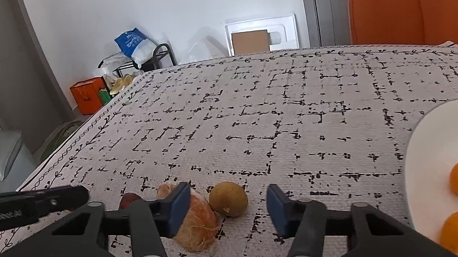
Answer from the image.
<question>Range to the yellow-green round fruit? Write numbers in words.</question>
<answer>One hundred seventy-two millimetres.</answer>
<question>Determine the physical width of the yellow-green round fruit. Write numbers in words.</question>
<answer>Twenty-eight millimetres.</answer>
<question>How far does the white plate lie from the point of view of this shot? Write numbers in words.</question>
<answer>One hundred thirty-nine millimetres.</answer>
